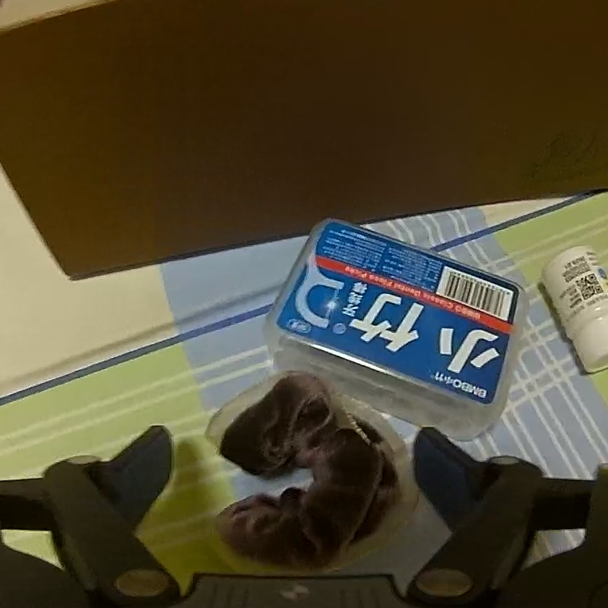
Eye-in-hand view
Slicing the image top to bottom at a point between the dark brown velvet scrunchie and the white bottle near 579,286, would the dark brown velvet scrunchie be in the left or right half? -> Left.
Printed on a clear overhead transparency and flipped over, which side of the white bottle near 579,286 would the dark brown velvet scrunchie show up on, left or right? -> Right.
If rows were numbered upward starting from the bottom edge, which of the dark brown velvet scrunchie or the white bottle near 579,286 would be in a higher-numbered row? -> The white bottle.
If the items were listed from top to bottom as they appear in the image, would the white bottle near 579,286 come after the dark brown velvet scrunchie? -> No.
